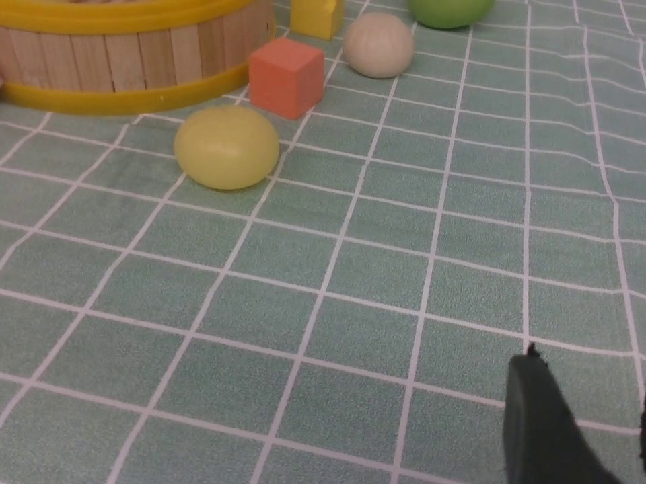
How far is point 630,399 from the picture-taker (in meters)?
0.257

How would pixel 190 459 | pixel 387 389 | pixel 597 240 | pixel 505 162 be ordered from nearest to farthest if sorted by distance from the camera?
1. pixel 190 459
2. pixel 387 389
3. pixel 597 240
4. pixel 505 162

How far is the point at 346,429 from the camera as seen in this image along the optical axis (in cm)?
24.3

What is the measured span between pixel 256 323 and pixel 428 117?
0.213 metres

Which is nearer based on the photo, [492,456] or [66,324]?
[492,456]

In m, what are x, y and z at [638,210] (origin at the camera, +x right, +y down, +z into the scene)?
(0.184, -0.018, 0.352)

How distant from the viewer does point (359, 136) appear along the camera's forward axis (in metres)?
0.399

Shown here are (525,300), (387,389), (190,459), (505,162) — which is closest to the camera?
(190,459)

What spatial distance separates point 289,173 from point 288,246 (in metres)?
0.064

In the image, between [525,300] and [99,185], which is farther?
[99,185]

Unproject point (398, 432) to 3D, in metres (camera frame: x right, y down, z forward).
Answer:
(0.030, 0.076, 0.243)

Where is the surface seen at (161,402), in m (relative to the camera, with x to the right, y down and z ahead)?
(-0.065, 0.065, 0.250)

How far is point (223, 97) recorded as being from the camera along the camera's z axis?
0.425 meters

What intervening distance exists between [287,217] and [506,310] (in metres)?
0.126

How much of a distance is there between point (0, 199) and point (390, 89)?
0.264 metres

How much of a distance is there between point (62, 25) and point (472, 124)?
260 mm

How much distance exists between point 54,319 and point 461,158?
0.818 ft

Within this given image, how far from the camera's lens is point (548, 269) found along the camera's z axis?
12.33 inches

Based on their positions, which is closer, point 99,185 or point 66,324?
point 66,324

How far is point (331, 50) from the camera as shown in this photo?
490 millimetres

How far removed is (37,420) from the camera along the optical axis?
242 millimetres

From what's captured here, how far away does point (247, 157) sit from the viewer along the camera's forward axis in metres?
0.333

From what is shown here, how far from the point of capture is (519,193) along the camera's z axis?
1.182ft
